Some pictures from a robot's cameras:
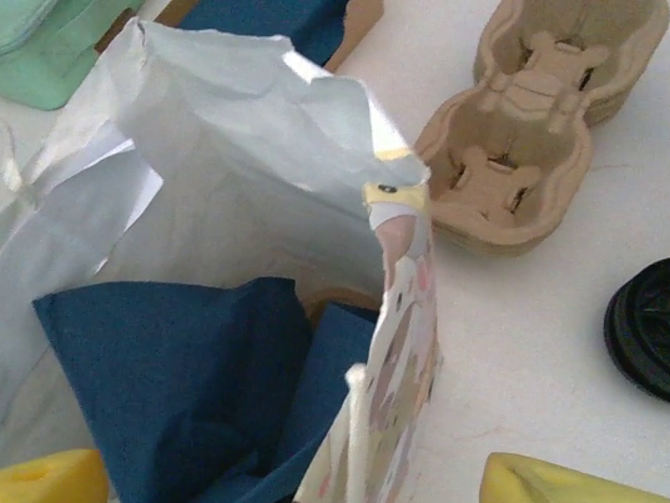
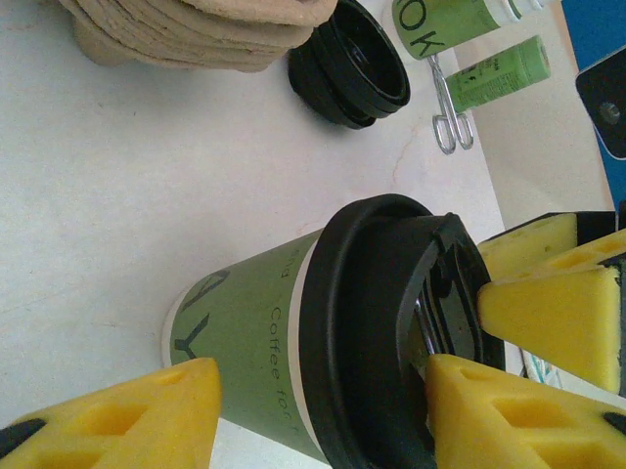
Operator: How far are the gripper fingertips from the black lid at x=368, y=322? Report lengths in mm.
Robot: ~18 millimeters
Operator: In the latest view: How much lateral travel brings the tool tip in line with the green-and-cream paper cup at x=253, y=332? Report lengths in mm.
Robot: 19 millimeters to the left
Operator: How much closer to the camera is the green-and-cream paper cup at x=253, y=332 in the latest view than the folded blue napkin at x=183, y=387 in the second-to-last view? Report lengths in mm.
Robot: 83 millimeters
